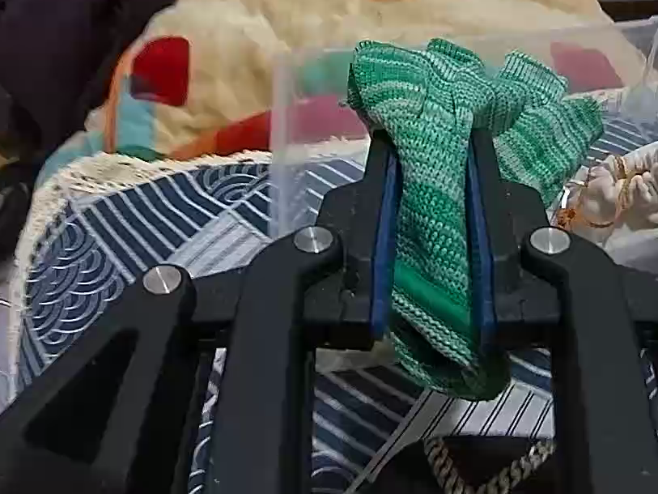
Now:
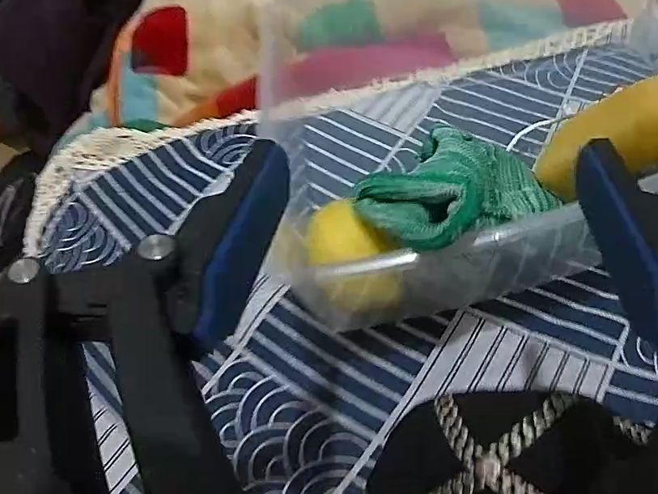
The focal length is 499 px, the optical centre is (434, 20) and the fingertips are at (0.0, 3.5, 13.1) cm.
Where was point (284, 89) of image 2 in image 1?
[291, 132]
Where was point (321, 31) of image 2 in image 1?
[323, 77]
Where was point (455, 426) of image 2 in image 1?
[445, 466]
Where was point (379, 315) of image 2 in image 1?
[371, 358]
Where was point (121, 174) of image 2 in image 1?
[121, 201]
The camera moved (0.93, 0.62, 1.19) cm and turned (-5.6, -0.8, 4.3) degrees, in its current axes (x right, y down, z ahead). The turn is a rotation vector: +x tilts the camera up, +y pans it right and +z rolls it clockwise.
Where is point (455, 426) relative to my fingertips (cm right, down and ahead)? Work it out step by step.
Same point in image 1: (445, 466)
Lens distortion: too large to triangulate
Depth by eye ≈ 12.7 cm
Right of the camera ≈ 0.7 cm
Down from the camera ≈ 13.8 cm
Offset = (right, down, depth) - fingertips = (0.7, 13.8, 12.7) - (0.0, 3.5, 13.1) = (0.7, 10.3, -0.4) cm
Would closing now pinch that exact spot? no
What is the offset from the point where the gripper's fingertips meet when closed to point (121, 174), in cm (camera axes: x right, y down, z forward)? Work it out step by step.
Same point in image 1: (121, 201)
Lens distortion: large, but it has little effect on this depth
Without the rotation = (121, 201) rotated by (5.6, 0.8, -4.3) degrees = (152, 168)
Parallax in x = 152 - 121 = 31 px
Pixels from centre = 152 - 434 = -282 px
Depth = (focal length * move right - pixels from centre * move ahead) / parallax = (499 * 0.93 - (-282) * 1.19) / 31 = (464.07 - (-335.58)) / 31 = 799.65 / 31 = 25.8 cm
Right of the camera ≈ -19.7 cm
Down from the camera ≈ 9.7 cm
Offset = (right, down, depth) - fingertips = (-19.7, 9.7, 25.8) - (0.0, 3.5, 13.1) = (-19.7, 6.2, 12.7) cm
Would closing now pinch that exact spot? no
